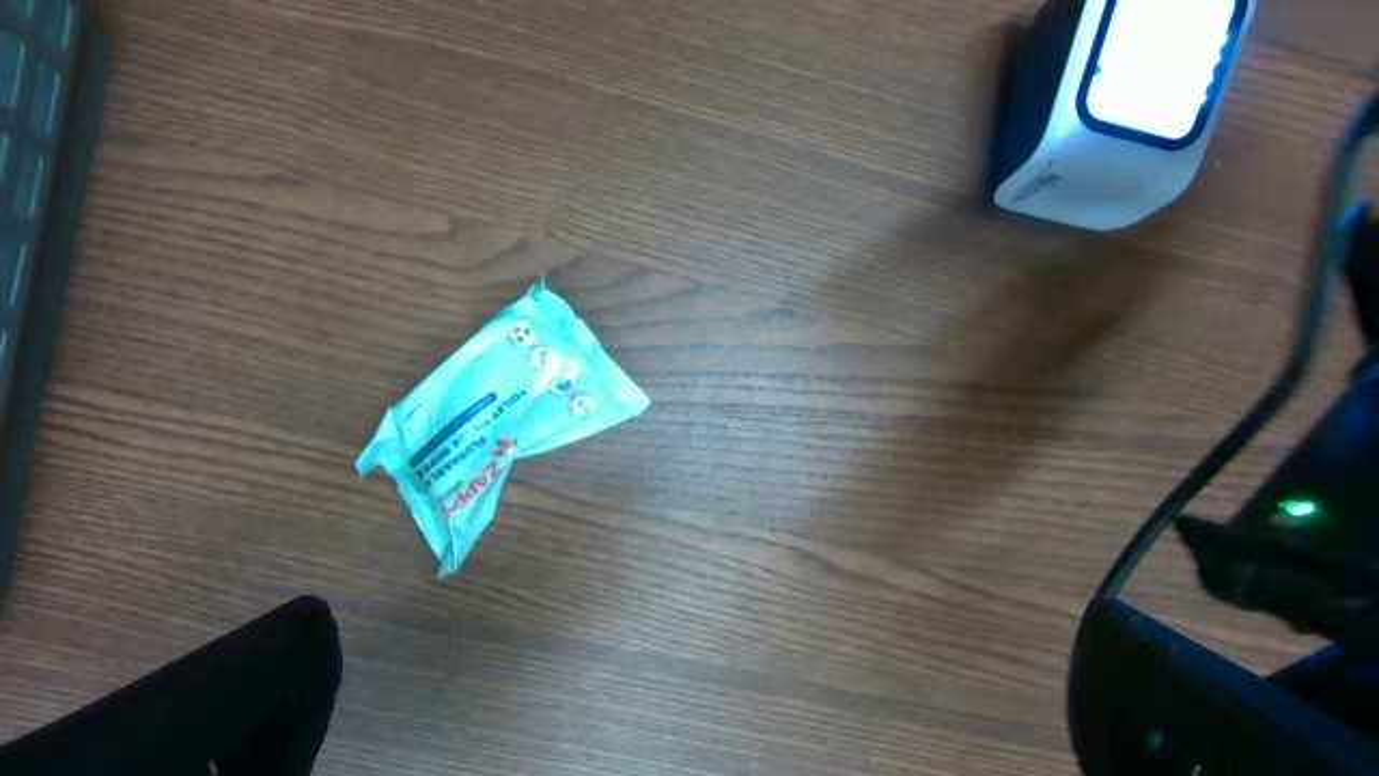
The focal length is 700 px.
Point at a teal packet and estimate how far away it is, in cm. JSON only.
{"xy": [528, 389], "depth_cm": 32.8}
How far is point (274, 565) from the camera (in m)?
0.327
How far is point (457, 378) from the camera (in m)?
0.326
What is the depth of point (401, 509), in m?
0.338
